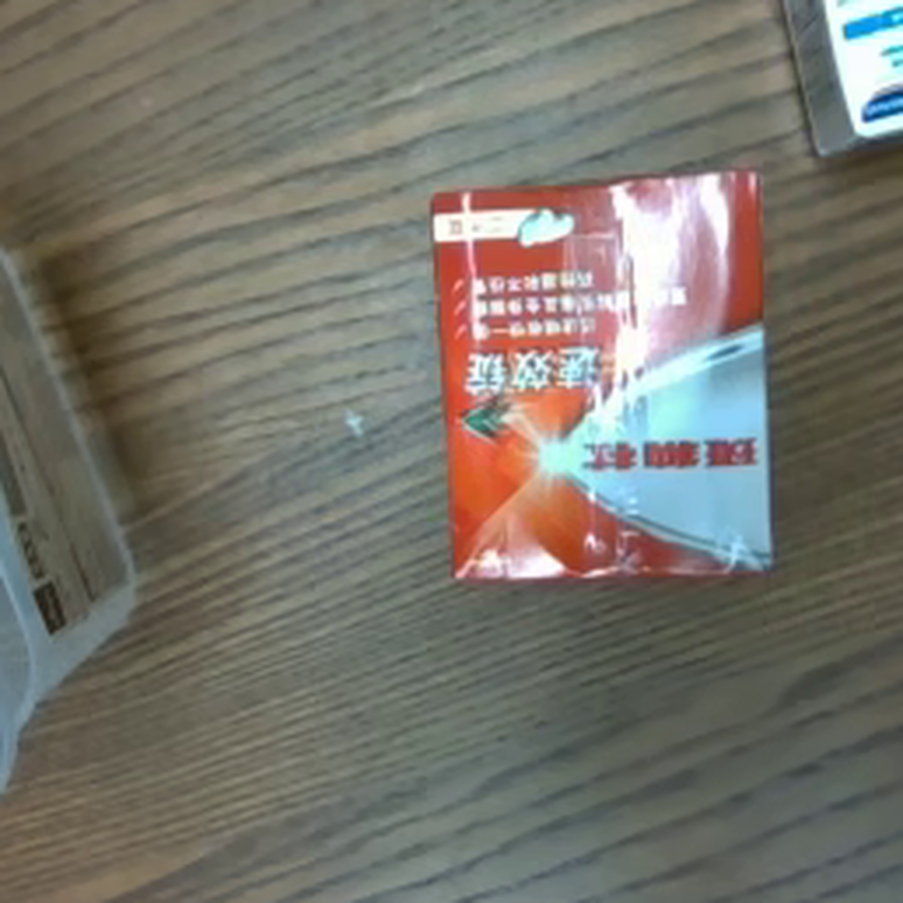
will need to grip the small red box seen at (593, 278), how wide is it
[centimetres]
6.8
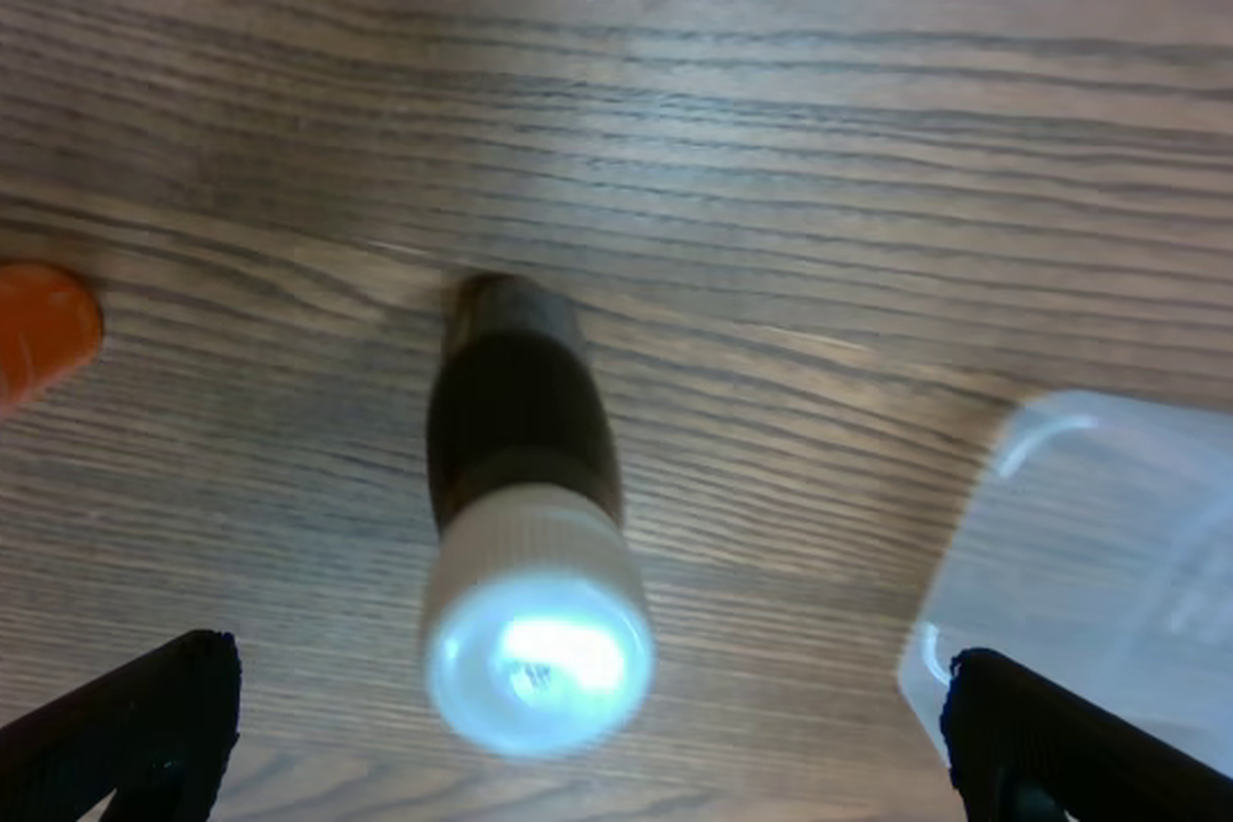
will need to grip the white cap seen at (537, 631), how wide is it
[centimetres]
2.7
